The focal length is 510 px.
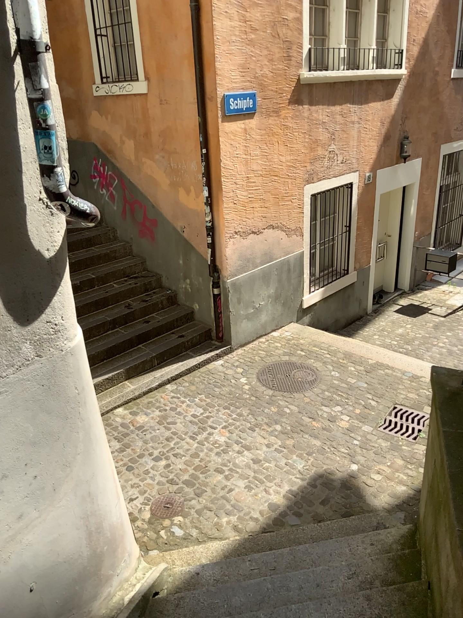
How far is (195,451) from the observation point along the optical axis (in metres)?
4.66

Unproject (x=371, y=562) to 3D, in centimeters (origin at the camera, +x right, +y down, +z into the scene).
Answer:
(79, 145, 291)

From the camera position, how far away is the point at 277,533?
3.51 metres

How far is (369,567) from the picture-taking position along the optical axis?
285 cm

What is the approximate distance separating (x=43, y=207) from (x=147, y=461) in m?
3.23

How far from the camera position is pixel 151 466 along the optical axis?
14.5ft

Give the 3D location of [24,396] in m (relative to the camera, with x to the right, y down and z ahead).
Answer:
(-0.76, 0.32, 1.87)

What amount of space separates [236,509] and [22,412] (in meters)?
2.44

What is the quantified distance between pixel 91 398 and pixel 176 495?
2.13 metres

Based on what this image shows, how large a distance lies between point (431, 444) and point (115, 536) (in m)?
1.74

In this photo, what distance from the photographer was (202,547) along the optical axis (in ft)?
11.3

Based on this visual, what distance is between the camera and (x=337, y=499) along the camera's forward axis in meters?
3.91

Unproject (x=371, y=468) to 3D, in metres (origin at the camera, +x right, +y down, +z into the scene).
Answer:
(1.18, 1.37, 4.36)

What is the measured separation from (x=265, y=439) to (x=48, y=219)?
11.7ft

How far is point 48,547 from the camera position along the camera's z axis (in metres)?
2.09

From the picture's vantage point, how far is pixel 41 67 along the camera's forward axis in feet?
5.09

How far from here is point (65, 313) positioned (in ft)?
6.60

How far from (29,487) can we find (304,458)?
301 centimetres
